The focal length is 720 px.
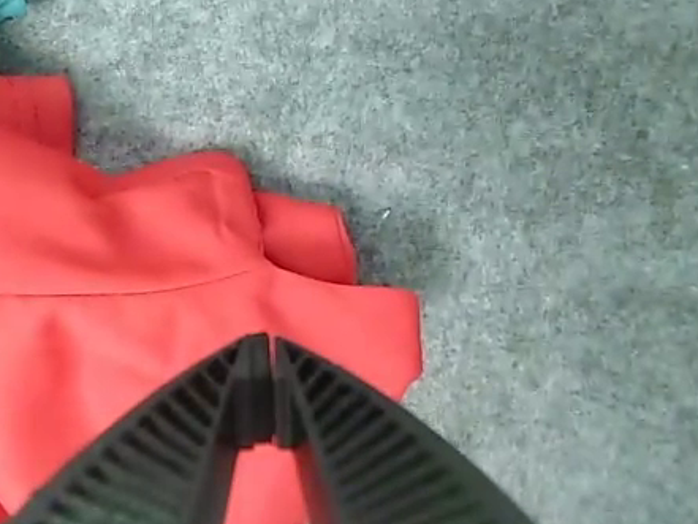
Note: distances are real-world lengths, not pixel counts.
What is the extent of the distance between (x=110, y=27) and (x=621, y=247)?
6.39 inches

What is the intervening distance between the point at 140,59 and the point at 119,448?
13.0 cm

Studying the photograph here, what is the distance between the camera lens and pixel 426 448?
102 mm

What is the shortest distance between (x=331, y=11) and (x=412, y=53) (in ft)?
0.083

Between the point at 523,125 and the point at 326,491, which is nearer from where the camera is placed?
the point at 326,491

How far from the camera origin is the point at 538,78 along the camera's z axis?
0.668 ft

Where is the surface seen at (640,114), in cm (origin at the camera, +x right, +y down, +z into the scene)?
(8.2, -4.2, 20.9)

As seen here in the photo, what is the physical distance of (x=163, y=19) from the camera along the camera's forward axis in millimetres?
194

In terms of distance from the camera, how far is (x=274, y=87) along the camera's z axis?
0.202 meters

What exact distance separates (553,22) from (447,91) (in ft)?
0.109

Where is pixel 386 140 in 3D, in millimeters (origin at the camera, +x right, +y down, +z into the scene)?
(11, -35, 209)

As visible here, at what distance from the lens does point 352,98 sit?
0.670 ft

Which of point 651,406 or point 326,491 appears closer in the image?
point 326,491

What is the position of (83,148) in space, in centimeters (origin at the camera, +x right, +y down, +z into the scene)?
(-7.7, -3.3, 20.4)

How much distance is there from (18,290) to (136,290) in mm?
27

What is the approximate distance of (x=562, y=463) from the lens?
24.5 centimetres

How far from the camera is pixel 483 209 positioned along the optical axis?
0.712 feet

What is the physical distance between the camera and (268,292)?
0.174 metres

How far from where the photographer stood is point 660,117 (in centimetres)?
21.0

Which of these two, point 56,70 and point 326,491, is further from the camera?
point 56,70
